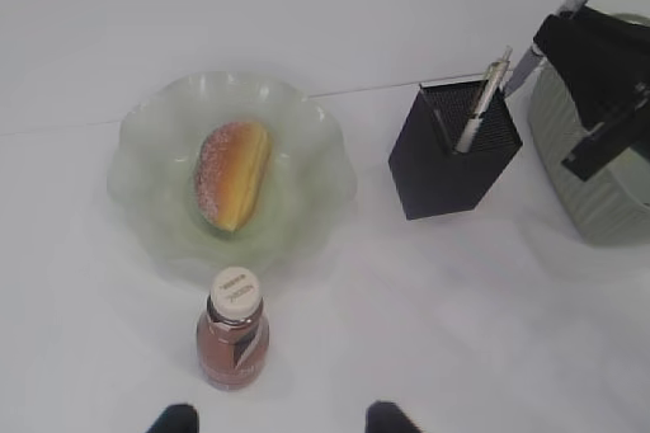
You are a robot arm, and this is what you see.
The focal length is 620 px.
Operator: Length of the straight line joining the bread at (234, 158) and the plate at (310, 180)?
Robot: 0.086 m.
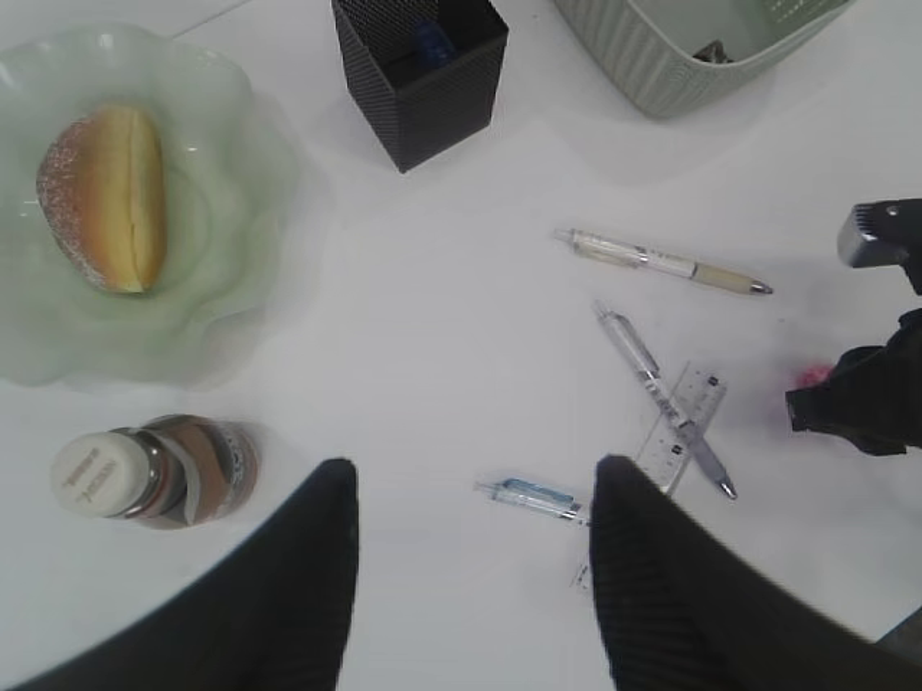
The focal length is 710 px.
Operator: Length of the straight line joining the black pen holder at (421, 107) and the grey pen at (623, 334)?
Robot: 0.187 m.
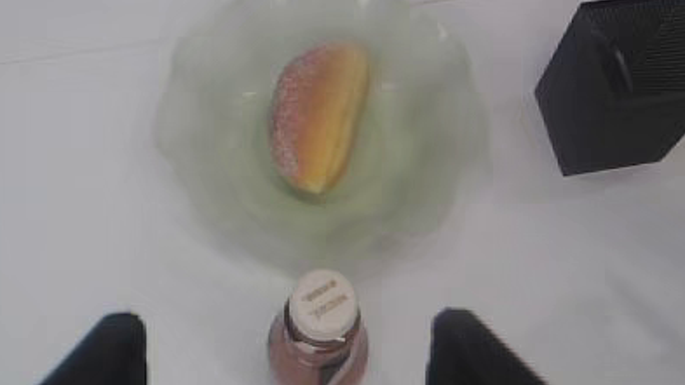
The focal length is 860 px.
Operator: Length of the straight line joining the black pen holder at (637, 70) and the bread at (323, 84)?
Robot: 0.192 m.
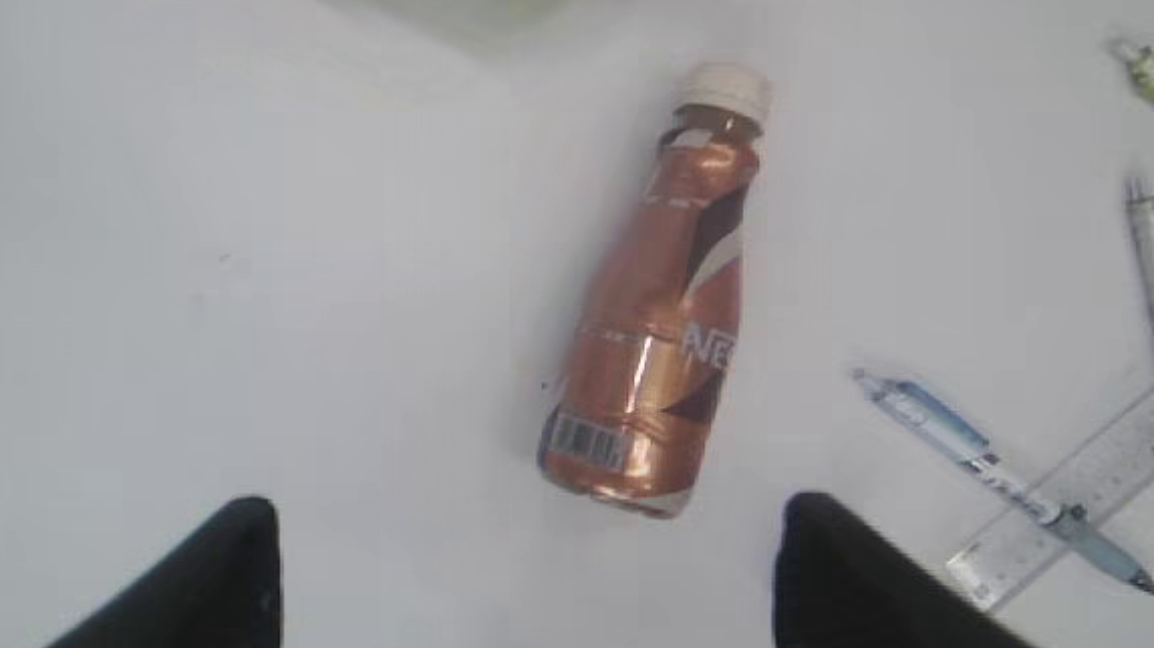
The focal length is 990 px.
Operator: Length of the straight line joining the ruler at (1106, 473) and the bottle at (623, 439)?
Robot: 0.207 m.
